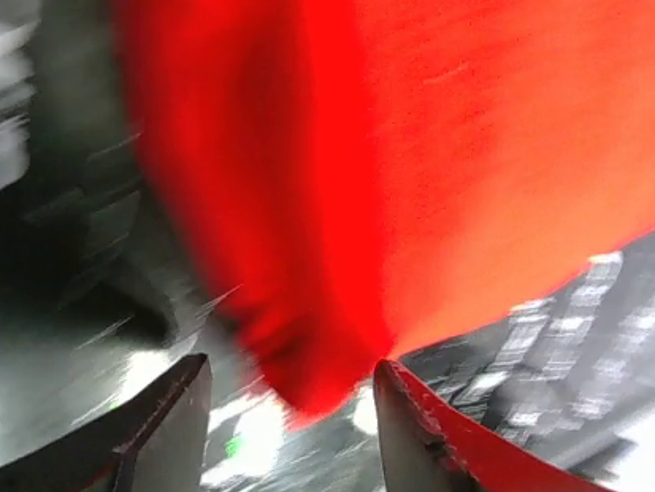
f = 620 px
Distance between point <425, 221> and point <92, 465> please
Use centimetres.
approximately 8.0 centimetres

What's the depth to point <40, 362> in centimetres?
approximately 12.6 centimetres

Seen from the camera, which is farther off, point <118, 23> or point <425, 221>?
point <425, 221>

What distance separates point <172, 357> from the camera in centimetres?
approximately 15.1 centimetres

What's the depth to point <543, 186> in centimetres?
approximately 14.8 centimetres

